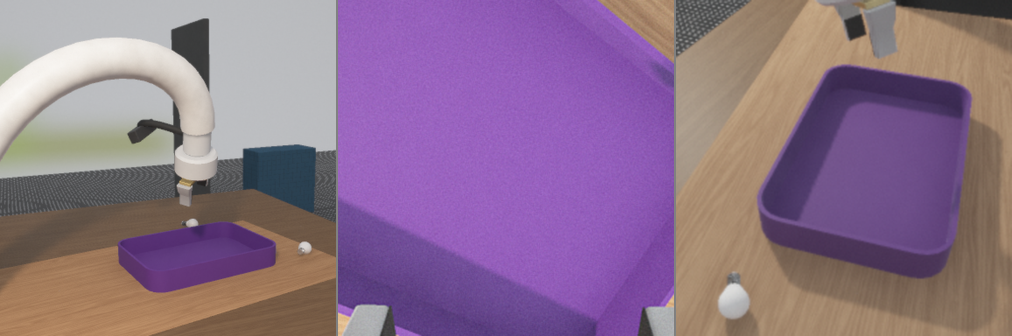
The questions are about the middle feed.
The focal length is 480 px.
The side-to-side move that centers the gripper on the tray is 1.4in to the left.
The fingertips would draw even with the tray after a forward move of 5.5in.
